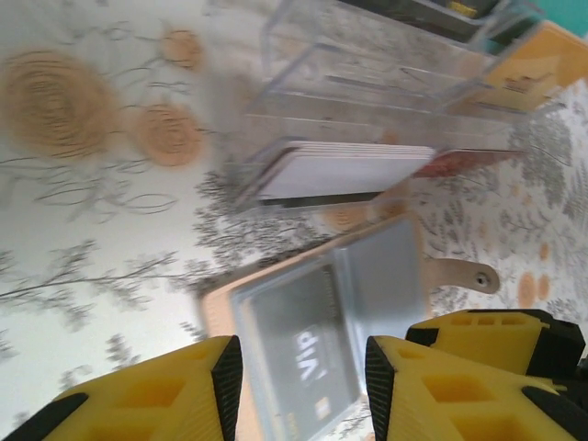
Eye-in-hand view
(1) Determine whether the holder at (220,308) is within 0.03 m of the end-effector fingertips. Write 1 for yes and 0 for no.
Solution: 0
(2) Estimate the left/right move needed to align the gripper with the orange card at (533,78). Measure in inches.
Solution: Right: 4.9 in
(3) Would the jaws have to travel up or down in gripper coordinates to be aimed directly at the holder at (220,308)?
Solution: Down
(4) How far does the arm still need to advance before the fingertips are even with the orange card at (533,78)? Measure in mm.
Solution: 136 mm
